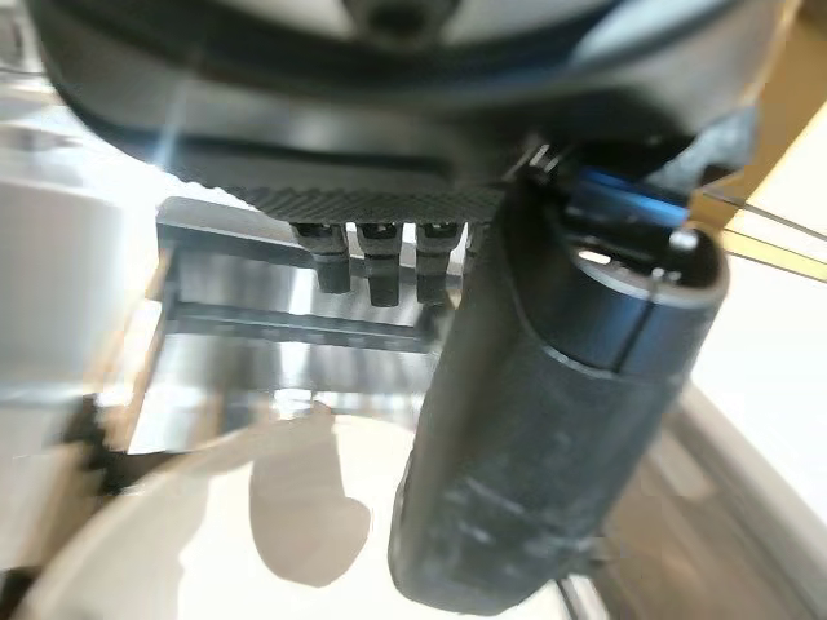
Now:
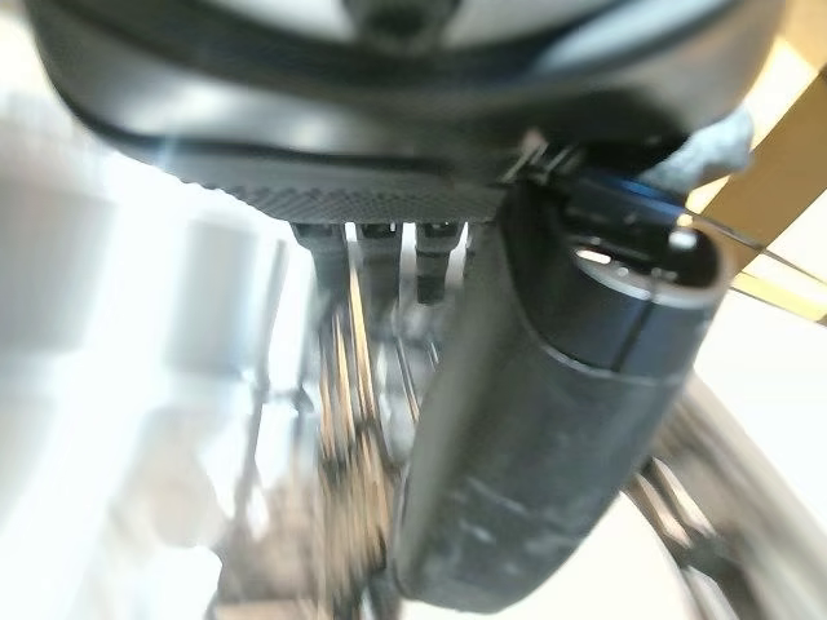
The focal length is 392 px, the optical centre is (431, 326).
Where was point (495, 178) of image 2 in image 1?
on the gripper
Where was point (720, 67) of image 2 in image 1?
on the gripper
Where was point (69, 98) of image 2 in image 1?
on the gripper
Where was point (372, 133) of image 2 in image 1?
on the gripper
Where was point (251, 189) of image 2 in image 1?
on the gripper
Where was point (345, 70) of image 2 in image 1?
on the gripper
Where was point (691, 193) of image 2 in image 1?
on the gripper
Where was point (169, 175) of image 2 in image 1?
on the gripper
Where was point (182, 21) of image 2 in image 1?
on the gripper
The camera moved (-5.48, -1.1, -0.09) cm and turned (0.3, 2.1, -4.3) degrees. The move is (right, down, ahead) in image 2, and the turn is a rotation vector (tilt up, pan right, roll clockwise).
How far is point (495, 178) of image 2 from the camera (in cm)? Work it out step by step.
Same point in image 1: it moves with the camera, so can't triangulate
Estimated depth ≈ 6.0 cm
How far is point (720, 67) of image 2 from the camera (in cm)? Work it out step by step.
Same point in image 1: it moves with the camera, so can't triangulate
Estimated depth ≈ 4.4 cm
